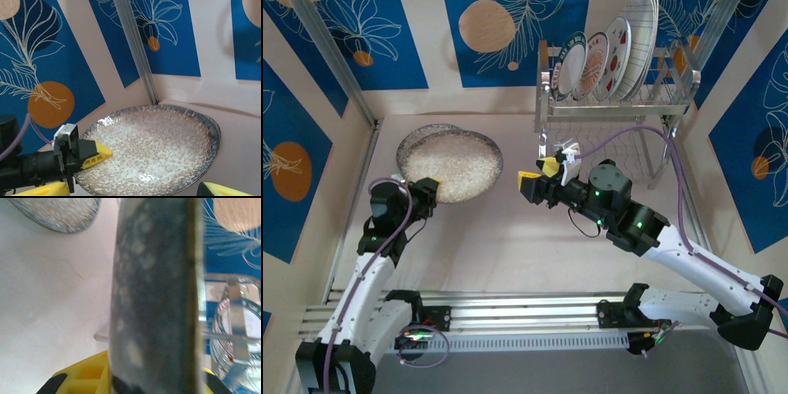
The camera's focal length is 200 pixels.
<question>I need to know whether the held plate near <157, 147> is less than 40 cm from the hand's fingertips.</question>
<answer>Yes</answer>
